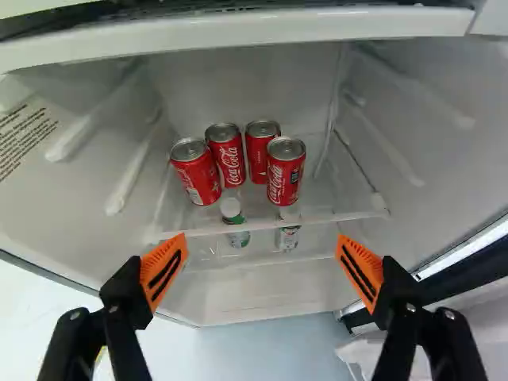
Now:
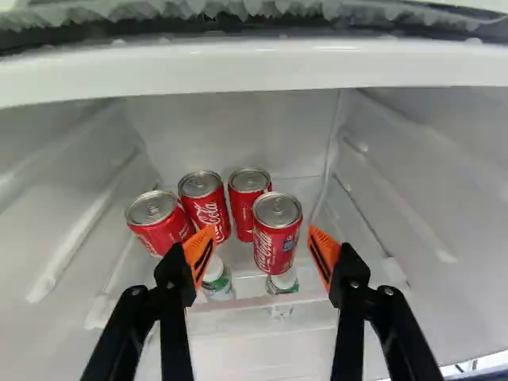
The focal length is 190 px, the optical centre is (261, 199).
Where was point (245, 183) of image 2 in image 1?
[259, 131]
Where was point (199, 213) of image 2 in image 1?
[223, 156]
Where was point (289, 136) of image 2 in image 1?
[294, 94]
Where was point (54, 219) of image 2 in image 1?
[117, 157]
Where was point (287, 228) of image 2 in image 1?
[294, 161]
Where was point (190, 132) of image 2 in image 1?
[205, 93]
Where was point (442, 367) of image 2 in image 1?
[411, 267]
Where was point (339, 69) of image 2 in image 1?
[327, 27]
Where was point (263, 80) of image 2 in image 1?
[282, 36]
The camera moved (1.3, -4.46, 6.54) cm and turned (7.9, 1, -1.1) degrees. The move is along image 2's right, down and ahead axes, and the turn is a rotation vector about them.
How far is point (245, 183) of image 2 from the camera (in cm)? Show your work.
In image 1: (259, 131)
Lens distortion: small
Without the rotation = (259, 131) rotated by (-7.9, -1, 1.1) degrees = (257, 159)
Disparity in y = 159 - 183 = -24 px
Pixels from centre = 159 - 199 = -40 px
Depth = (focal length * move down - pixels from centre * move ahead) / disparity = (190 * (-4.46) - (-40) * 6.54) / (-24) = (-847.4 - (-261.6)) / (-24) = -585.8 / (-24) = 24.4 cm
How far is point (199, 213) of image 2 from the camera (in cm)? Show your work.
In image 1: (223, 156)
Lens distortion: small
Without the rotation = (223, 156) rotated by (-7.9, -1, 1.1) degrees = (221, 182)
Disparity in y = 182 - 213 = -31 px
Pixels from centre = 182 - 199 = -17 px
Depth = (focal length * move down - pixels from centre * move ahead) / disparity = (190 * (-4.46) - (-17) * 6.54) / (-31) = (-847.4 - (-111.18)) / (-31) = -736.22 / (-31) = 23.7 cm
